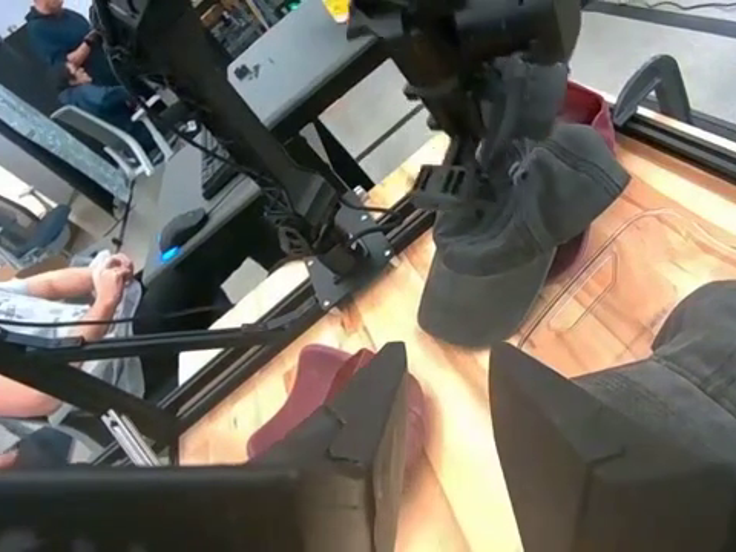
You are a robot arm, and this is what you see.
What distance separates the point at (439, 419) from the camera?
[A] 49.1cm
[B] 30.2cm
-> A
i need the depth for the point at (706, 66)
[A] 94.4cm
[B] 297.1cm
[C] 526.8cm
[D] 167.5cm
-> D
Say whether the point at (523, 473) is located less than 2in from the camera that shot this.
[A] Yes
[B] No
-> B
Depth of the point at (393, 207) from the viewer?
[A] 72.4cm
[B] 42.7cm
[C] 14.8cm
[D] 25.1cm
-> A
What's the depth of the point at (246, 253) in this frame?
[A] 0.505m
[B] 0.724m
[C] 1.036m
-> C
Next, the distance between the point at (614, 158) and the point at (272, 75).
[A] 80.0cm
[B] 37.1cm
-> A
